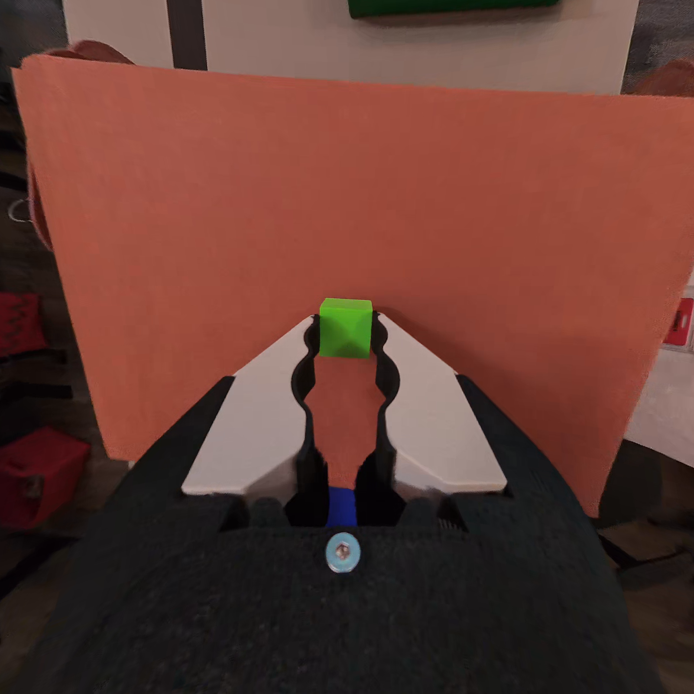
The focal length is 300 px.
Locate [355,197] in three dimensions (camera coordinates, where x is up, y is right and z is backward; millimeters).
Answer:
(84, 5, -166)

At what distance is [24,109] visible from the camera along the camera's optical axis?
6.42 inches

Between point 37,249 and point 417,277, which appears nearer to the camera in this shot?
point 417,277

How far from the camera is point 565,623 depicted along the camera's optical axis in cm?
4.3

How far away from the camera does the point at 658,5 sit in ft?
3.827

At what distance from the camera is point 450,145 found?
0.498 feet

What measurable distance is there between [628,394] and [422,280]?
144mm

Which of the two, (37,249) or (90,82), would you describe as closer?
(90,82)

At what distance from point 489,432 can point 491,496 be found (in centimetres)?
1.8

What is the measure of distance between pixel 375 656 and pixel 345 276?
0.165 metres

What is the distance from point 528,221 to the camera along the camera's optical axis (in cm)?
15.8

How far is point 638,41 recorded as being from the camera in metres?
1.197

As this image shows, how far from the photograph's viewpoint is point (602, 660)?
0.040m

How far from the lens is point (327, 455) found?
0.230 metres

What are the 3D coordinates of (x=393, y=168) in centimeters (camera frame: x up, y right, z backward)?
(9.7, 2.5, -15.9)

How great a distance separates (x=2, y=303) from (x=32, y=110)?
190.0 centimetres

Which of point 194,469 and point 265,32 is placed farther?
point 265,32
